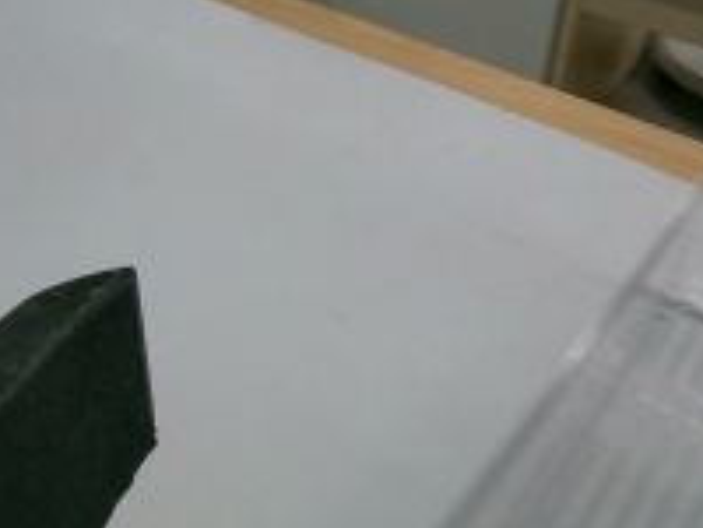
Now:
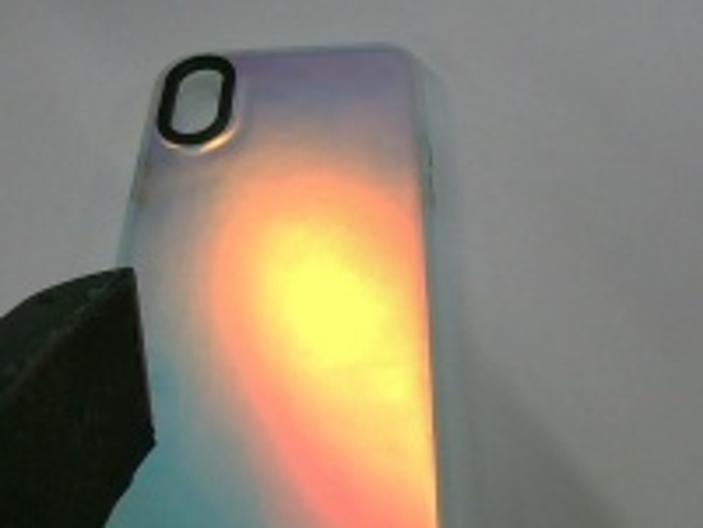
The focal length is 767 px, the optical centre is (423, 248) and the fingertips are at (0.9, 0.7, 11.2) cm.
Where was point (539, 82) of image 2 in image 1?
[24, 269]
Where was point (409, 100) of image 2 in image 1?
out of view
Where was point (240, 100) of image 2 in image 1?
out of view
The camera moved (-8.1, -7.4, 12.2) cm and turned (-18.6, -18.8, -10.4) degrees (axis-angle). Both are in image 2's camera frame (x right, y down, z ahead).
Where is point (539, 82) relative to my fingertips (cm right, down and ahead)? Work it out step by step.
Same point in image 1: (24, 269)
Lens distortion: small
With the camera's turn undone = (24, 269) rotated by (18.6, 18.8, 10.4) degrees = (318, -25)
Disparity in x = 318 - 539 = -221 px
Pixels from centre = 318 - 423 = -105 px
Depth = (focal length · move right - pixels from centre · move ahead) / disparity = (767 · (-8.1) - (-105) · 12.2) / (-221) = (-6212.7 - (-1281)) / (-221) = -4931.7 / (-221) = 22.3 cm
Right of the camera = (x - centre x) · depth / focal length = (539 - 423) · 22.3 / 767 = 3.4 cm
Down from the camera = (y - centre y) · depth / focal length = (82 - 248) · 22.3 / 767 = -4.8 cm
Offset = (right, down, depth) - fingertips = (3.4, -4.8, 22.3) - (0.9, 0.7, 11.2) = (2.5, -5.5, 11.1) cm
Between the fingers? no
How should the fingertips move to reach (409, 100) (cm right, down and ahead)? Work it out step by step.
Same point in image 1: out of view, so can't triangulate
Estimated depth ≈ 21.0 cm
Right of the camera = (x - centre x) · depth / focal length = (409 - 423) · 21.0 / 767 = -0.4 cm
Down from the camera = (y - centre y) · depth / focal length = (100 - 248) · 21.0 / 767 = -4.1 cm
Offset = (right, down, depth) - fingertips = (-0.4, -4.1, 21.0) - (0.9, 0.7, 11.2) = (-1.3, -4.8, 9.8) cm
Between the fingers? no
